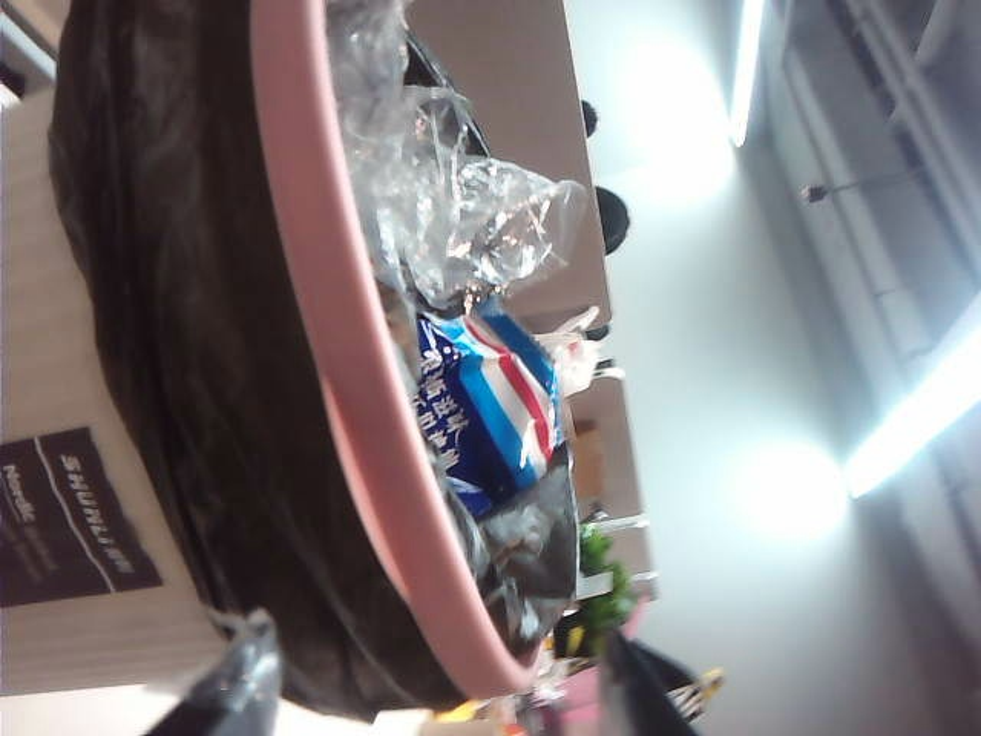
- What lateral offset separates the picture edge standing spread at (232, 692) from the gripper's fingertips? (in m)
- 0.024 meters left, roughly.
